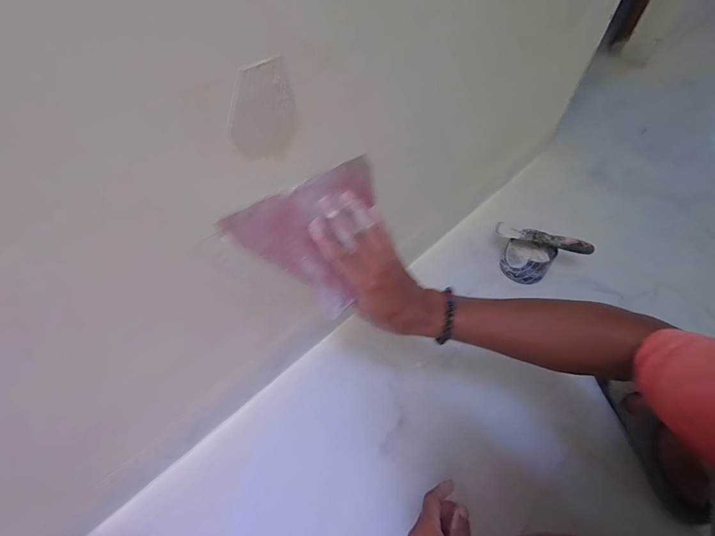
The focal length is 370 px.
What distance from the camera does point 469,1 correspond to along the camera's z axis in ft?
2.022

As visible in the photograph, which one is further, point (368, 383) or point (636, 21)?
point (636, 21)

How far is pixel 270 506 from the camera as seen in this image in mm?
563

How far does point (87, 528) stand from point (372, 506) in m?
0.399

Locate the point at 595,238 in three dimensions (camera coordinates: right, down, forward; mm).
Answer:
(634, -77, 974)

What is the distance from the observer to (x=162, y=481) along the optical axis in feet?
1.816

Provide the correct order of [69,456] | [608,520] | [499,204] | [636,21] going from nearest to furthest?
[69,456] < [608,520] < [499,204] < [636,21]

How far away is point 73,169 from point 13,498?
1.390 feet

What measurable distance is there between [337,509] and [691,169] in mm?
1267

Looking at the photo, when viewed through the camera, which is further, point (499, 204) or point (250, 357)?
point (499, 204)

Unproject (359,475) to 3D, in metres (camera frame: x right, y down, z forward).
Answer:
(0.003, 0.334, 0.589)

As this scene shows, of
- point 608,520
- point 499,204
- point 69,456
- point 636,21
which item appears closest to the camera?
point 69,456

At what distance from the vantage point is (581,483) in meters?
0.594

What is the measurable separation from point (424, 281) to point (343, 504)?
1.642ft

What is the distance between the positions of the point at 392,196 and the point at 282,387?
495 millimetres

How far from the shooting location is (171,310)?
591mm

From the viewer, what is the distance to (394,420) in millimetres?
646

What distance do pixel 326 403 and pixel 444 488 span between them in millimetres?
248

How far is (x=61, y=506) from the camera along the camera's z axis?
1.598 feet

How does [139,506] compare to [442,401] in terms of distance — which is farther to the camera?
[442,401]

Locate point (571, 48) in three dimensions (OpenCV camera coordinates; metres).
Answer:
(0.510, -0.523, 0.872)

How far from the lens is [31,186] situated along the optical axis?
1.557ft

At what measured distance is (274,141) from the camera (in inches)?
14.61
